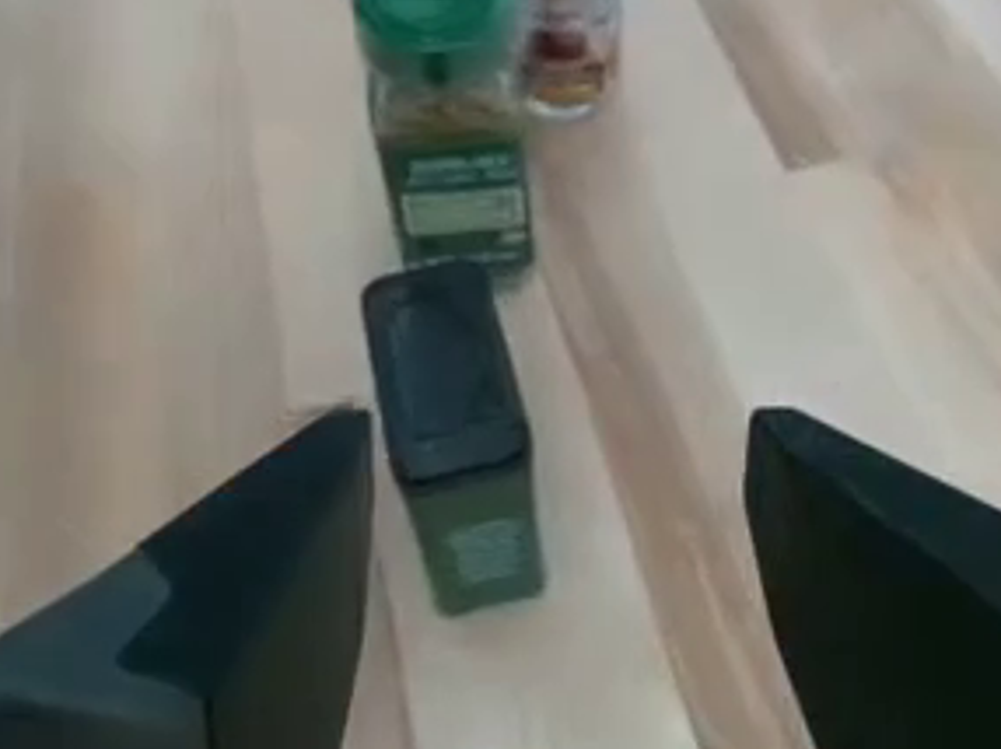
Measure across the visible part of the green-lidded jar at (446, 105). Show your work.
True span ≈ 4.1 cm
Endpoints: (369, 108), (519, 103)
Apparent span = √((519 − 369)² + (108 − 103)²) = 150 px
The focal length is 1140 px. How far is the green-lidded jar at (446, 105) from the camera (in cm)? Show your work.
Depth = focal length × true span / apparent span = 1140 × 4.1 / 150 = 31.2 cm
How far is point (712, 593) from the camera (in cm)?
30.8
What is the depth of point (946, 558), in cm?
7.4
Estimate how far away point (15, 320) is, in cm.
38.6
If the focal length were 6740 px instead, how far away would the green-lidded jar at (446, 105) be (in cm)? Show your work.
Depth = focal length × true span / apparent span = 6740 × 4.1 / 150 = 184.2 cm
